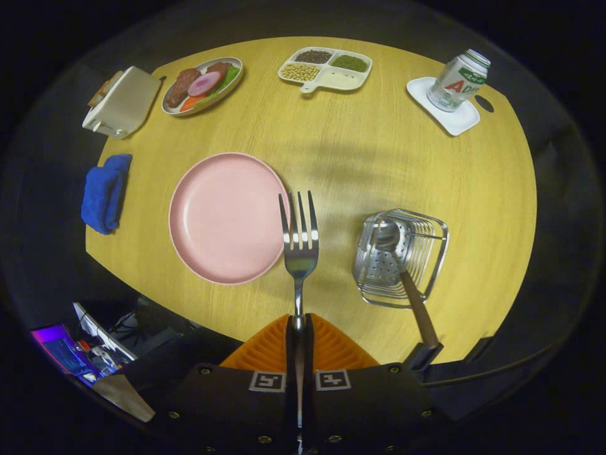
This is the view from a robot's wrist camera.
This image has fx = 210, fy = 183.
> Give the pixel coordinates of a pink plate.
(220, 218)
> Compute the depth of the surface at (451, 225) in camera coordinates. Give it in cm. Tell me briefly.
Approximately 24.5 centimetres.
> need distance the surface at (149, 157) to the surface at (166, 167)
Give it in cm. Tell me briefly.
Somewhere around 7.9 centimetres.
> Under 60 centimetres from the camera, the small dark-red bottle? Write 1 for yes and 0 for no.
I'd need a view that shows the small dark-red bottle, and this one doesn't.
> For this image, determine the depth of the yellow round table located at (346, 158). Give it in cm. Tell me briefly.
That's 27.1 centimetres.
